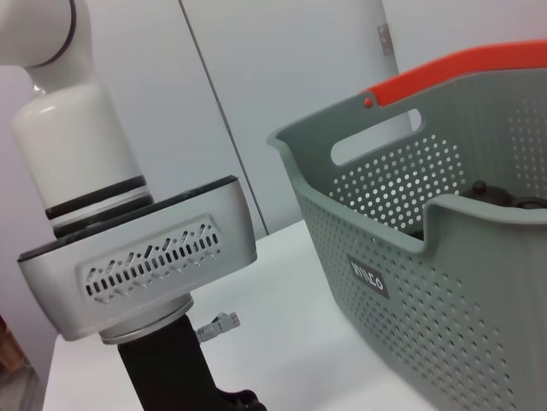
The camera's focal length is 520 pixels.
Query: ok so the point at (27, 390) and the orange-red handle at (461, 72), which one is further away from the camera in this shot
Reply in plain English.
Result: For the point at (27, 390) versus the orange-red handle at (461, 72), the deeper object is the point at (27, 390).
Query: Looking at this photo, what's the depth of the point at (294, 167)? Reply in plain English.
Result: From the viewpoint of this photo, the point at (294, 167) is 443 mm away.
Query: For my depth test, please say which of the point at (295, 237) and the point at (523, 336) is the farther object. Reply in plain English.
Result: Out of the point at (295, 237) and the point at (523, 336), the one further from the camera is the point at (295, 237).
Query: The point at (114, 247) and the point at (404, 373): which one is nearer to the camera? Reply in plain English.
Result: Between the point at (404, 373) and the point at (114, 247), the nearer to the camera turns out to be the point at (114, 247).
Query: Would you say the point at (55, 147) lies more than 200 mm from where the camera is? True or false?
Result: true
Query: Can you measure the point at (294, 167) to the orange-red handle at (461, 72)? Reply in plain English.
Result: Going straight from the point at (294, 167) to the orange-red handle at (461, 72) covers 233 mm.
